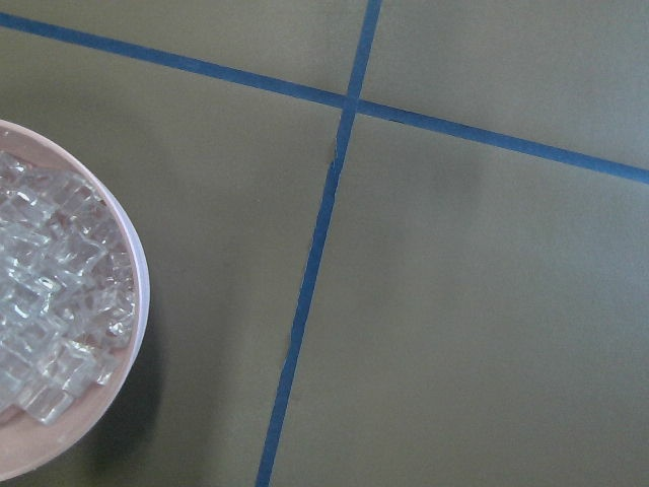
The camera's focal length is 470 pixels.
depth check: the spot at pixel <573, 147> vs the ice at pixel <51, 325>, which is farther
the spot at pixel <573, 147>
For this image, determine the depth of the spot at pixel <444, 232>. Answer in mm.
360 millimetres
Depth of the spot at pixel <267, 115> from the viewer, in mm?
352 millimetres
